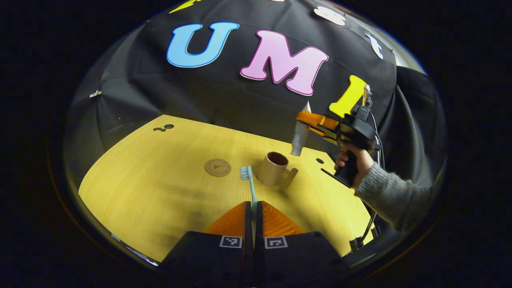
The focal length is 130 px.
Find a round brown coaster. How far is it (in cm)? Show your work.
Location: (218, 167)
Edge pixels: (204, 167), (231, 167)
Apparent size = 231 - 204 = 27 px
True size ~ 9.2 cm
Distance from the camera = focal length * true size / apparent size = 130 * 9.2 / 27 = 44.3 cm
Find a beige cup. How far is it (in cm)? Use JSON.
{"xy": [273, 168], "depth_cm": 37.6}
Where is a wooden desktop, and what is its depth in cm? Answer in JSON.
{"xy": [152, 184], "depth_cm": 26.1}
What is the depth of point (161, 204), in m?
0.23
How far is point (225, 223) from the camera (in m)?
0.09
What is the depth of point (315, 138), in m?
0.73
